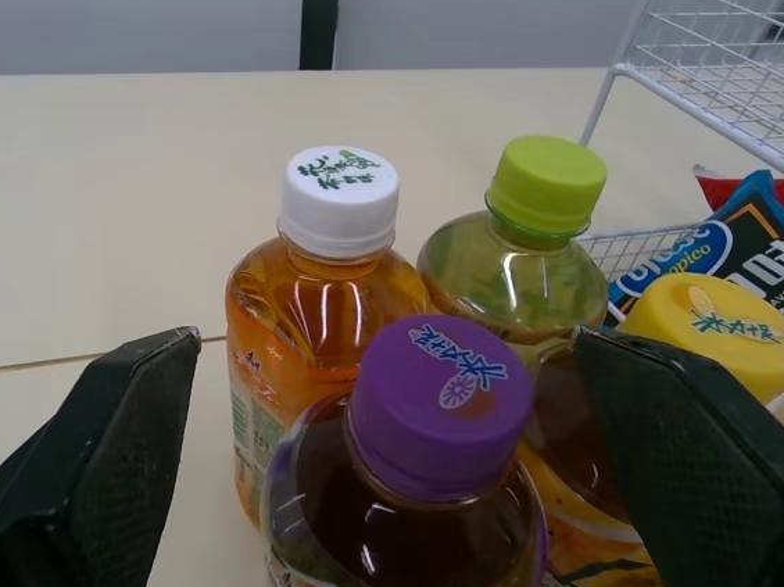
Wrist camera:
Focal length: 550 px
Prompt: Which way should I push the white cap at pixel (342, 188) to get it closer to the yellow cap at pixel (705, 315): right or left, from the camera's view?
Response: right

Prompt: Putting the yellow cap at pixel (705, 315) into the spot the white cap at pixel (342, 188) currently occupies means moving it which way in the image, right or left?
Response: left

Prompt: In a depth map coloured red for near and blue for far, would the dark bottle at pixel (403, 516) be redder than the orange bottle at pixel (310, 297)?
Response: yes

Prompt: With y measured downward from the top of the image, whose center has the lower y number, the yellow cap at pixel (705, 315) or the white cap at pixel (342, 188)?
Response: the white cap

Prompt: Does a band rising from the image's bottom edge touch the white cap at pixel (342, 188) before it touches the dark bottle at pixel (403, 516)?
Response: no

